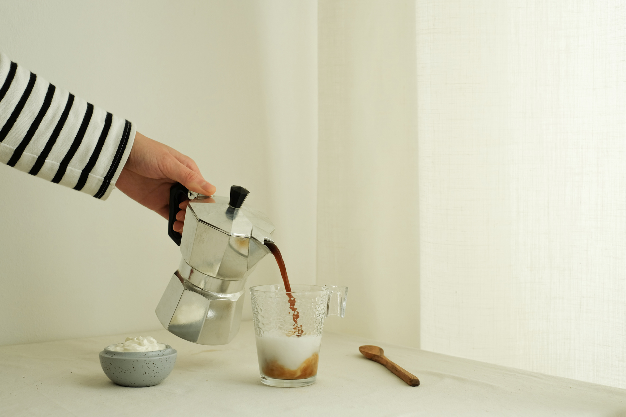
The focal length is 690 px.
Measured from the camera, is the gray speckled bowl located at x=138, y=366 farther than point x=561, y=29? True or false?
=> false
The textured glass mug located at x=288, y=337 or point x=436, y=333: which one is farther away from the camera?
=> Comparing the textured glass mug located at x=288, y=337 with point x=436, y=333, the object at greater depth is point x=436, y=333.
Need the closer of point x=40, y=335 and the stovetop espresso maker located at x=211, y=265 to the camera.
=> Checking point x=40, y=335 against the stovetop espresso maker located at x=211, y=265, the one with less depth is the stovetop espresso maker located at x=211, y=265.
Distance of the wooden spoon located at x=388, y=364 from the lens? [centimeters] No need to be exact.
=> Measured from the camera, the wooden spoon located at x=388, y=364 is 83 cm away.
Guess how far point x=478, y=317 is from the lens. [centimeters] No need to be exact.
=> In camera coordinates, point x=478, y=317 has a depth of 94 cm.
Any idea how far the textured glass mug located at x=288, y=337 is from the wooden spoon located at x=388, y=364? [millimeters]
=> The straight-line distance between the textured glass mug located at x=288, y=337 and the wooden spoon located at x=388, y=364 is 144 mm.
